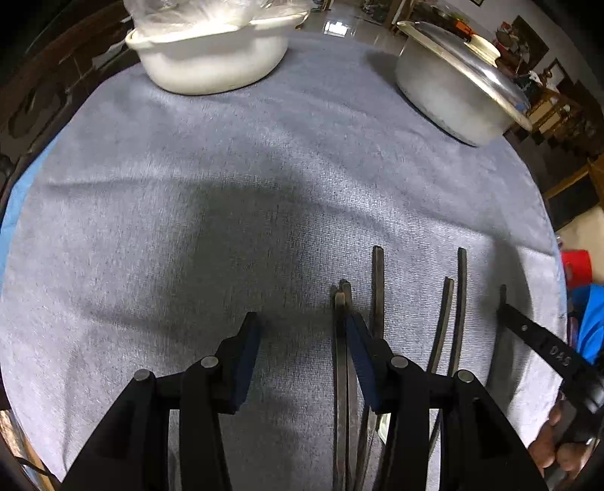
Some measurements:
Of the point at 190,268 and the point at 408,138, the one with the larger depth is the point at 408,138.
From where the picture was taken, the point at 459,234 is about 17.3 cm away.
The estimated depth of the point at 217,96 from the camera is 17.6 cm.
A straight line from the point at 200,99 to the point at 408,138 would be 21.5 cm long.
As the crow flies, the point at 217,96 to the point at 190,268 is 17.3 cm.
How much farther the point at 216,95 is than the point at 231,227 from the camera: 3.4 cm.
